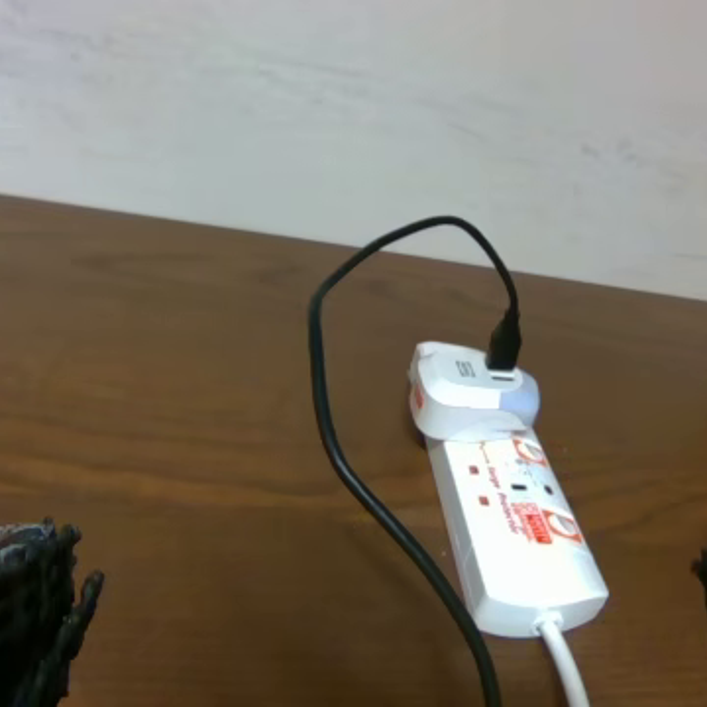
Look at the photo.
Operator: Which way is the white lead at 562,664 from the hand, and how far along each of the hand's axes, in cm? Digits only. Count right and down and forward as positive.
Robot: (+7, +14, +10)
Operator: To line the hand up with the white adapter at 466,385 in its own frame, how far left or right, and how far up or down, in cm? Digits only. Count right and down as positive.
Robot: (+5, +9)
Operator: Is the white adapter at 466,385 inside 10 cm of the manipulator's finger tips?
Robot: Nope
